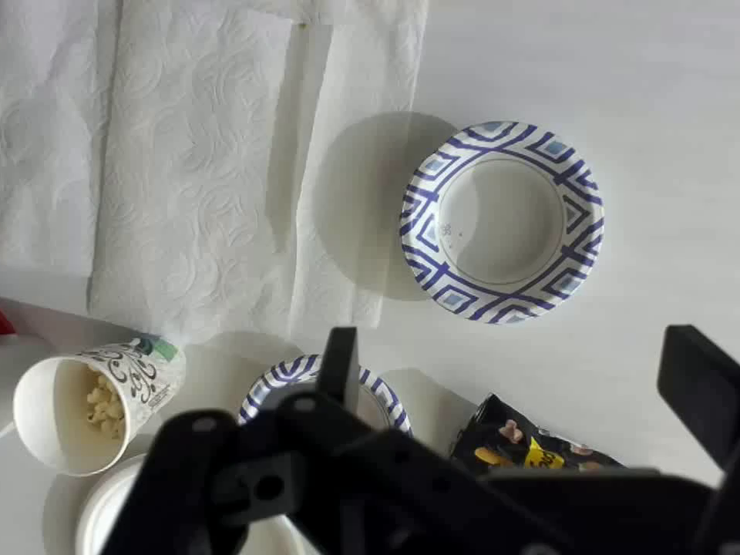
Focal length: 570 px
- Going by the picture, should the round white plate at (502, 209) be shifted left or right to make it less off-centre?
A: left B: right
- A
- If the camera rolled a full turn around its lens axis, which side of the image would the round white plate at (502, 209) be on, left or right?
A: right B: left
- A
